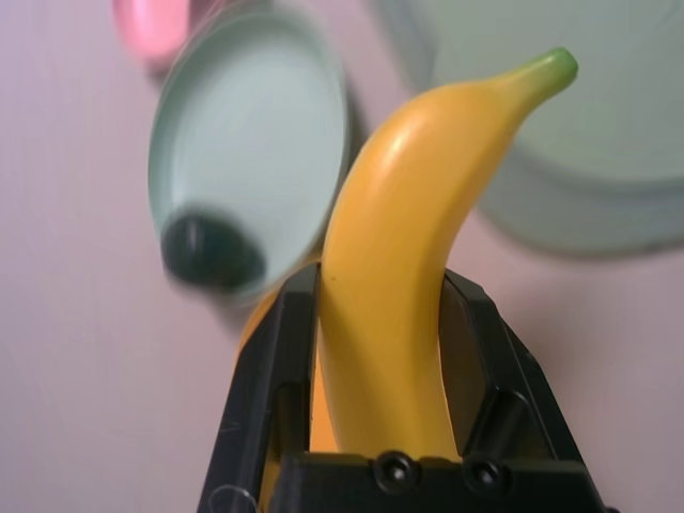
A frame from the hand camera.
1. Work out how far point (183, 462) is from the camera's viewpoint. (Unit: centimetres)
About 32.0 centimetres from the camera.
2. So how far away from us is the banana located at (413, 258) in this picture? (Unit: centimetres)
Roughly 11.0 centimetres.
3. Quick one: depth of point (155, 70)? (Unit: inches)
Around 14.5 inches.
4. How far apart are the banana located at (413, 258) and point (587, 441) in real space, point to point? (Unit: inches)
Approximately 4.9 inches.
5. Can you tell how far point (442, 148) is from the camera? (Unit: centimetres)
It's about 10.9 centimetres away.
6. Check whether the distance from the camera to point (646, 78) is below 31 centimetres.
yes
